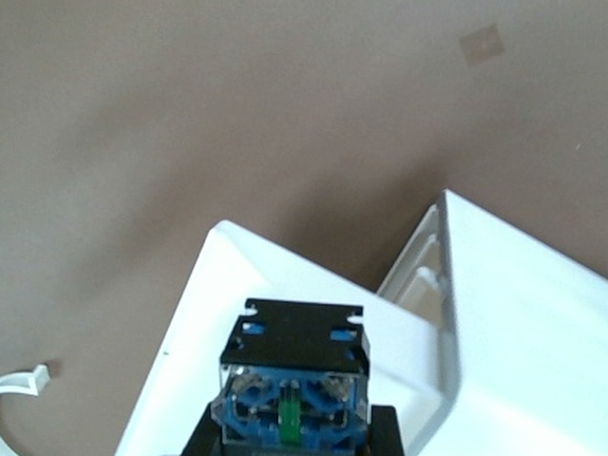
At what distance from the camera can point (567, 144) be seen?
0.44 metres

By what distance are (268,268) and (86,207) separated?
0.34 m

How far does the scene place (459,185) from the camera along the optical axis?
18.66 inches

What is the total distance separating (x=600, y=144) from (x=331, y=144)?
222mm

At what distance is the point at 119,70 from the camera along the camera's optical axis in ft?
1.62

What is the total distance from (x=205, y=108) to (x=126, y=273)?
0.647ft

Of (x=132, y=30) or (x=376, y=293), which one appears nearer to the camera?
(x=132, y=30)

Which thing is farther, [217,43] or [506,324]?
[217,43]

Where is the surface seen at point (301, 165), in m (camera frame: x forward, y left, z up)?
(0.495, 0.001, 0.055)

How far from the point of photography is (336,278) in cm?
28.8

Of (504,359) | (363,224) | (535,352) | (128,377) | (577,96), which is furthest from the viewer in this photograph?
(128,377)

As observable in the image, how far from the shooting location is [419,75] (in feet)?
1.46

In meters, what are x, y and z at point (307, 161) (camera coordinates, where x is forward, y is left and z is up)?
(0.492, -0.004, 0.059)

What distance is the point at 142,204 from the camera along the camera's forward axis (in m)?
0.54

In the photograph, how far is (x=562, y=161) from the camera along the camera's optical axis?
17.65 inches

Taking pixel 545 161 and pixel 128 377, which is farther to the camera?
pixel 128 377

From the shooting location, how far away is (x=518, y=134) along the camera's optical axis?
1.468ft

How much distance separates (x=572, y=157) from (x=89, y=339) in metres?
0.52

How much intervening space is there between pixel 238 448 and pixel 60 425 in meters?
0.65

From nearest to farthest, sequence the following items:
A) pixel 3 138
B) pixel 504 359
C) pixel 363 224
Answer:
1. pixel 504 359
2. pixel 363 224
3. pixel 3 138

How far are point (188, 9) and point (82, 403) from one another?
0.47 metres

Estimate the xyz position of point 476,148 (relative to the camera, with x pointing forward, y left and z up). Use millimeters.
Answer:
(458, -145, 67)

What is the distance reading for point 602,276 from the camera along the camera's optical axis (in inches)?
18.83
